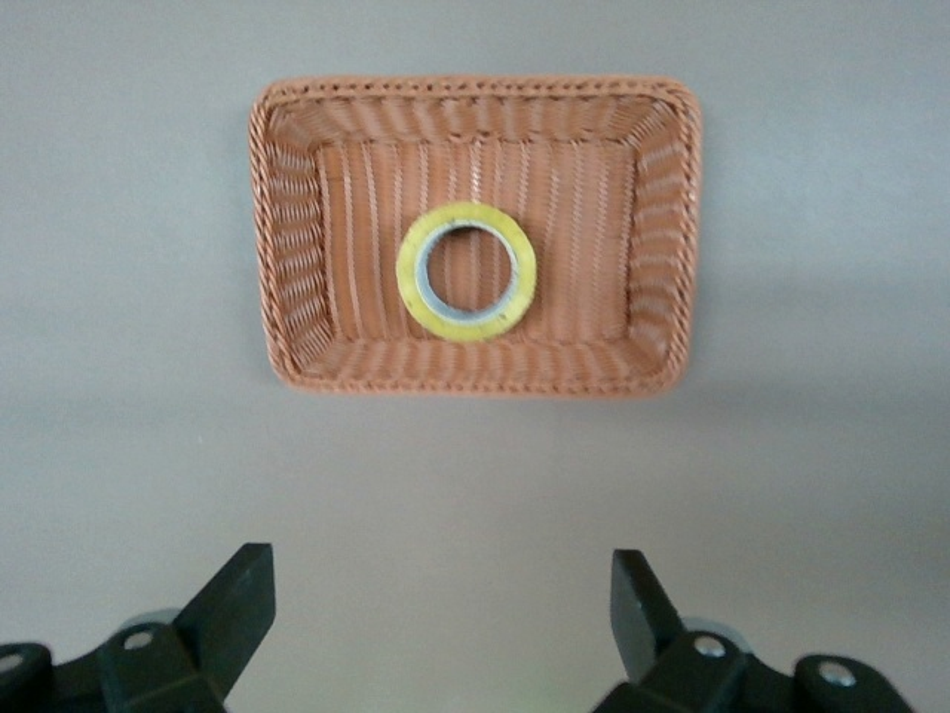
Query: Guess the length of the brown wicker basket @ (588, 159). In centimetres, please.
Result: 34.1
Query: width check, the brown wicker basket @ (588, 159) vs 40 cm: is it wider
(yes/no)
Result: No
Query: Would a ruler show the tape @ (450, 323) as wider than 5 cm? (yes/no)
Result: Yes
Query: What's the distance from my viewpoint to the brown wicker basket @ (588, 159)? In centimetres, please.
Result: 48.7
